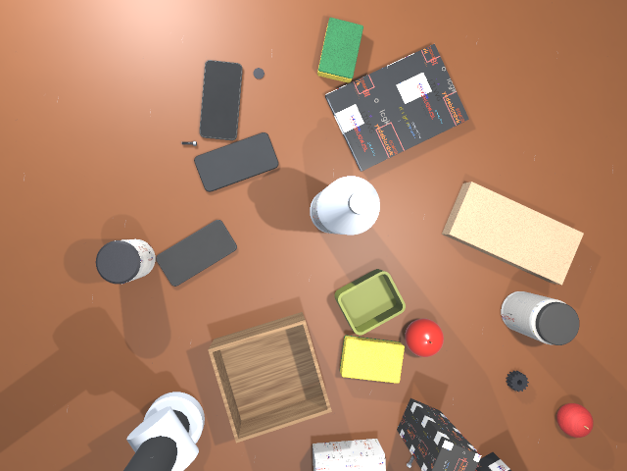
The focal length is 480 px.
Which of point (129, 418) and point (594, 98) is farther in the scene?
point (594, 98)

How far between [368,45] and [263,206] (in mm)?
382

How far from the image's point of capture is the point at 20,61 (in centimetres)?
89.0

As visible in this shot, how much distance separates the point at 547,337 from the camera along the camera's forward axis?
0.837m

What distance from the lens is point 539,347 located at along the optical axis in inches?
38.74

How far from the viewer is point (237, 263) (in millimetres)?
929

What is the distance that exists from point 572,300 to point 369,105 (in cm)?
58.0

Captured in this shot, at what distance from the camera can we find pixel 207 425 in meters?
0.929

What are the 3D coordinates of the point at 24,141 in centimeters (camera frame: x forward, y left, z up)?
(89.3, 54.0, 17.5)

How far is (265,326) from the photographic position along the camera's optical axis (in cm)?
90.3

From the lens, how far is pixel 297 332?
3.078 ft

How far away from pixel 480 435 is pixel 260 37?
2.985ft

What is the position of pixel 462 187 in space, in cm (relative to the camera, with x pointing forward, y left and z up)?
(95.6, -29.9, 9.5)

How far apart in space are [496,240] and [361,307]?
29.4cm

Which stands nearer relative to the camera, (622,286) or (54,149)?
(54,149)

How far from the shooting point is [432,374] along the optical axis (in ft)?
3.168

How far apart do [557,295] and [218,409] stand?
0.725 meters

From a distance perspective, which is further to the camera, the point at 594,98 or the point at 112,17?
the point at 594,98

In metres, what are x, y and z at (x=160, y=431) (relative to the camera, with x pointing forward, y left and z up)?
(0.782, 0.251, -0.320)

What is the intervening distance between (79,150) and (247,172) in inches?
12.48

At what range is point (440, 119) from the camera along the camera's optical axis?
3.085 ft
